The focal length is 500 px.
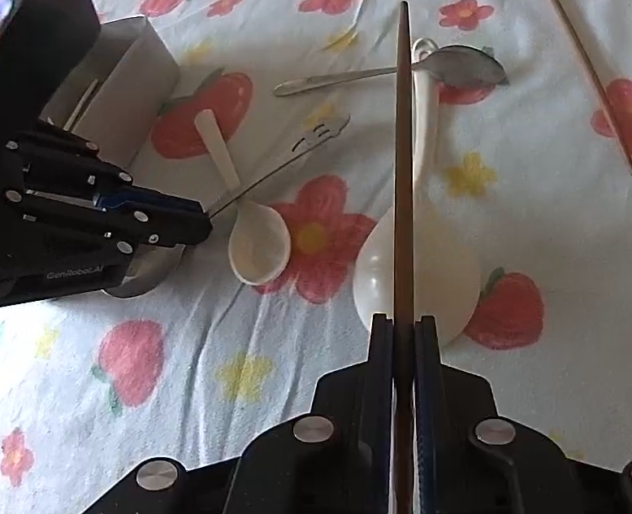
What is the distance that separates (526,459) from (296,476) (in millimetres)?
37

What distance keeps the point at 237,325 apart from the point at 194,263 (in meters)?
0.05

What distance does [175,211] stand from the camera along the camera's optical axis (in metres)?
0.24

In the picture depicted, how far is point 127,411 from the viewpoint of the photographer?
23.7 cm

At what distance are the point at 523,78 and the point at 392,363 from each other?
0.674ft

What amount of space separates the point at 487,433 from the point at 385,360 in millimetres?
31

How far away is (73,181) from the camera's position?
0.733 feet

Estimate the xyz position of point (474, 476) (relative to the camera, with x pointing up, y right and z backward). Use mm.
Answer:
(-37, 25, -75)

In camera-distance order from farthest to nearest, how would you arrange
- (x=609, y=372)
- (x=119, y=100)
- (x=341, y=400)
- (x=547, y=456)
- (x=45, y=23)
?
(x=119, y=100) > (x=609, y=372) > (x=45, y=23) > (x=341, y=400) > (x=547, y=456)

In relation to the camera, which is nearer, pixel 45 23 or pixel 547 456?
pixel 547 456

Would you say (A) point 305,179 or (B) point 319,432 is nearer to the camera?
(B) point 319,432

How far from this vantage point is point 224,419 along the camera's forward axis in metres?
0.22

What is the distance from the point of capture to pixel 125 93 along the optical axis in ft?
1.02

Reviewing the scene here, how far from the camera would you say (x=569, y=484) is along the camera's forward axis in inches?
2.52

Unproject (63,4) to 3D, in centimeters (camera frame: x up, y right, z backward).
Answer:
(7.1, -7.9, -12.2)

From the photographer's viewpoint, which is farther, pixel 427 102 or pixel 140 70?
pixel 140 70

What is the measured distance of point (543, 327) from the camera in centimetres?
18.4

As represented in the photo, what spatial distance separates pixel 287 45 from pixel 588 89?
0.669 ft

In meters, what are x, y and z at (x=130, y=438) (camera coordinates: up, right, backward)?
(-0.091, -0.096, -0.229)

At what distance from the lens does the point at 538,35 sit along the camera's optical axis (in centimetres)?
25.7

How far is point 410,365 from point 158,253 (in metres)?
0.19

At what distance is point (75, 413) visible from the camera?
0.815 ft

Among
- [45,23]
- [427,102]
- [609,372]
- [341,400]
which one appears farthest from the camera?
[427,102]
